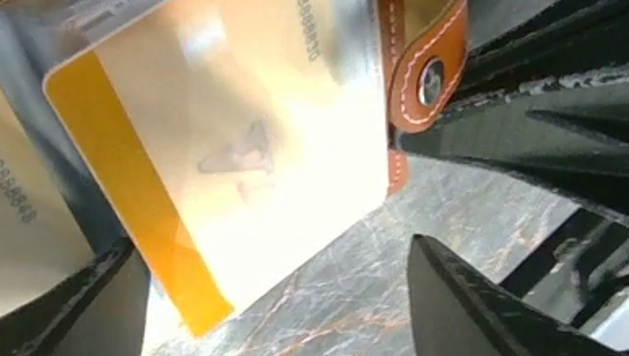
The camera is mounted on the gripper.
From the lens, point (x=382, y=267) is about 23.0 centimetres away.
The distance from the camera to point (x=233, y=355) is 20.6 centimetres.
In this image, point (x=173, y=286) is behind point (x=200, y=88) by roughly 2.3 centimetres.
